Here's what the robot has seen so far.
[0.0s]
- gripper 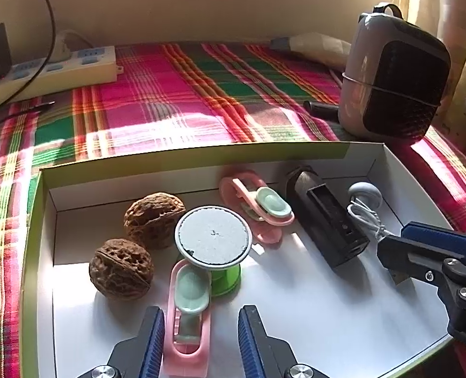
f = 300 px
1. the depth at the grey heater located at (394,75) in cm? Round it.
About 24 cm
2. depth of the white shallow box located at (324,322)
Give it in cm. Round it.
About 14 cm
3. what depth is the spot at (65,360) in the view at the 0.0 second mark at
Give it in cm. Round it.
About 10 cm
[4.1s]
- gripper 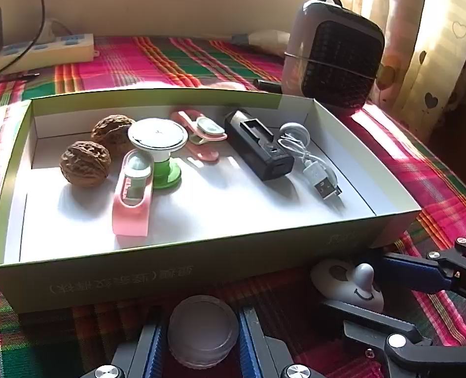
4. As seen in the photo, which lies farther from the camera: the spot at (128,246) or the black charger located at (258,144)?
The black charger located at (258,144)
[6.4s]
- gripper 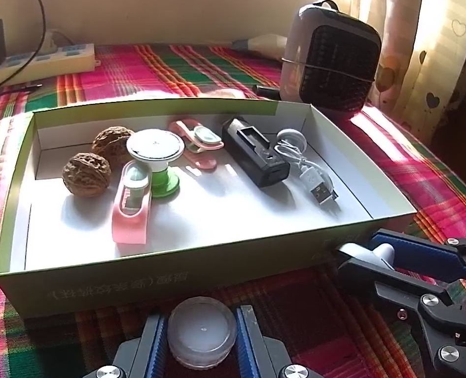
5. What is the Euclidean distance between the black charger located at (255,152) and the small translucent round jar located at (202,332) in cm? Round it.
About 14 cm
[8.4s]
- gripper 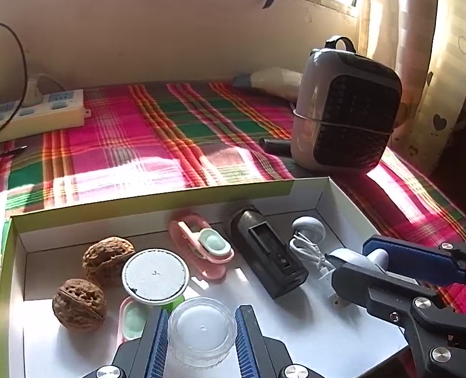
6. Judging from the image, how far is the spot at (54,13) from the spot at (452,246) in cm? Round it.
About 52 cm
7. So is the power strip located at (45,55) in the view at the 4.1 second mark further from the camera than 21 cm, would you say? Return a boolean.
True
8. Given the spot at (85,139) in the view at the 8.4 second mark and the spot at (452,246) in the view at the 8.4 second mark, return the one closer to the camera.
The spot at (452,246) in the view at the 8.4 second mark
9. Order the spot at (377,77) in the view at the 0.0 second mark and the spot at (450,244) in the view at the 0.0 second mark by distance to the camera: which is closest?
The spot at (450,244) in the view at the 0.0 second mark
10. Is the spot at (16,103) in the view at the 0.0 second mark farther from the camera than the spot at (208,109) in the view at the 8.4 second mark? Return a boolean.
False
